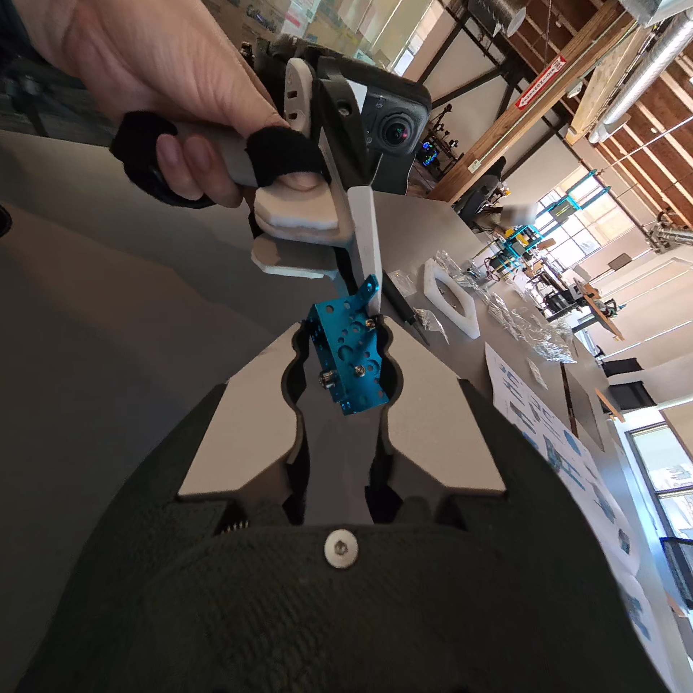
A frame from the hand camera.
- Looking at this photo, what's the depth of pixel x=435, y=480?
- 6.5 centimeters.
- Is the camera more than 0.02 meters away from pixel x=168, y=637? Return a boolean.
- True
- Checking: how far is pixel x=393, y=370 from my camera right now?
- 10.1 centimeters.
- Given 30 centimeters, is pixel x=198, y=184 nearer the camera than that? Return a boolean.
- True
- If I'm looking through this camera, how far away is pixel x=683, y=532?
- 304.9 centimeters.
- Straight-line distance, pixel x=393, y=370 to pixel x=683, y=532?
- 498.0 centimeters.
